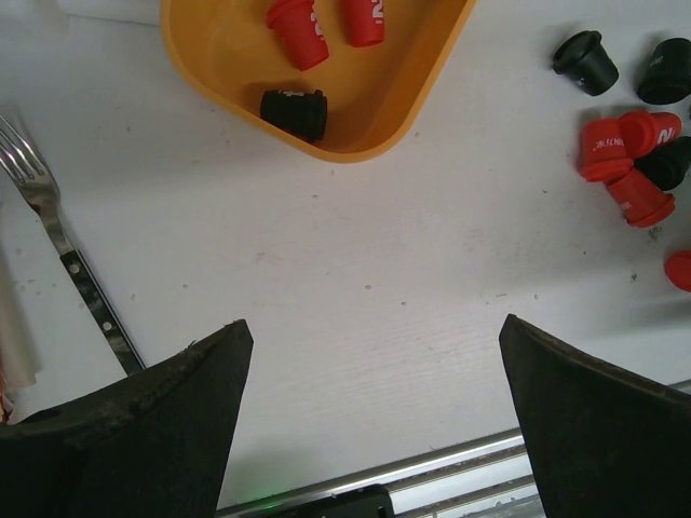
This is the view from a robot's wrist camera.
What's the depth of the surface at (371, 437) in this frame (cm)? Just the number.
34.9
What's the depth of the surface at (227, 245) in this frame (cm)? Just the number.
31.9
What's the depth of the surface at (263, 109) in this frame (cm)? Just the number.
29.0
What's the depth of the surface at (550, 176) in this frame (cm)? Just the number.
34.6
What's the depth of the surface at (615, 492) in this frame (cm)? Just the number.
8.1
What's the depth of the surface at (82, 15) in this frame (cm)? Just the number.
29.0
